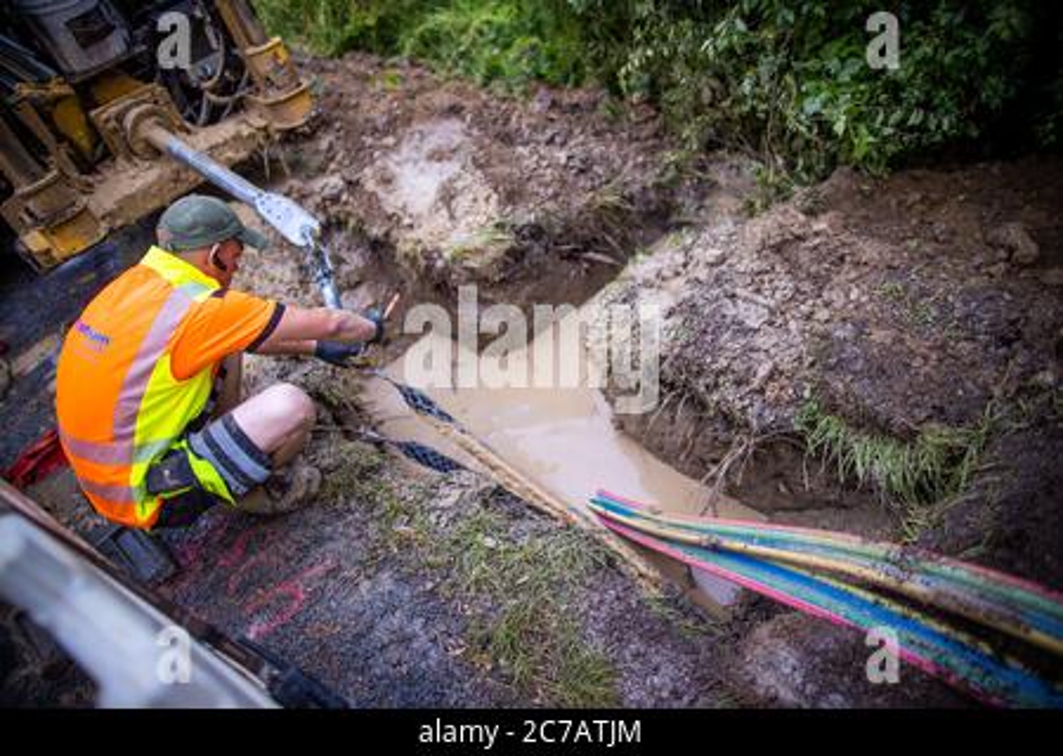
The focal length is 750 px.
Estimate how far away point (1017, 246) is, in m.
2.989
